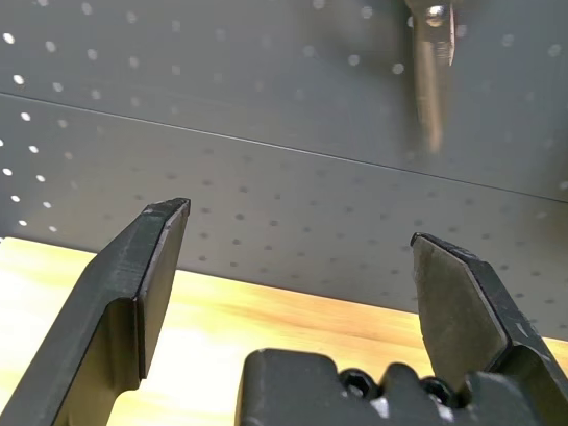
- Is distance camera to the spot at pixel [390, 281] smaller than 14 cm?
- No
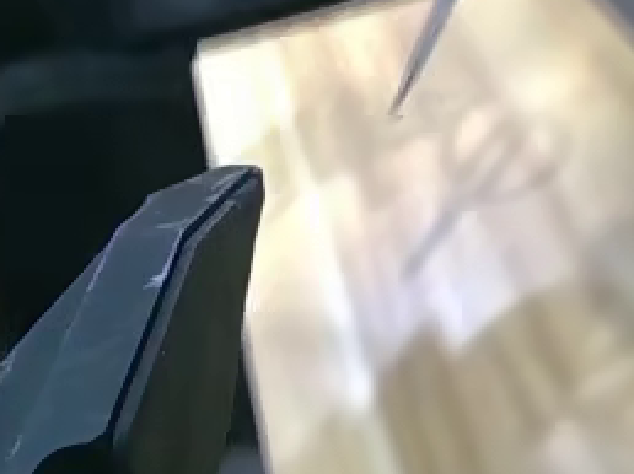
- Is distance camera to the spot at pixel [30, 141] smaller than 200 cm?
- Yes
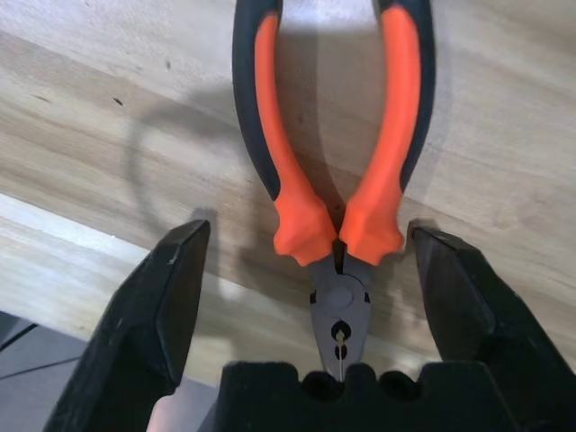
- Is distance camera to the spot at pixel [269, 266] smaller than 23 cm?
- Yes
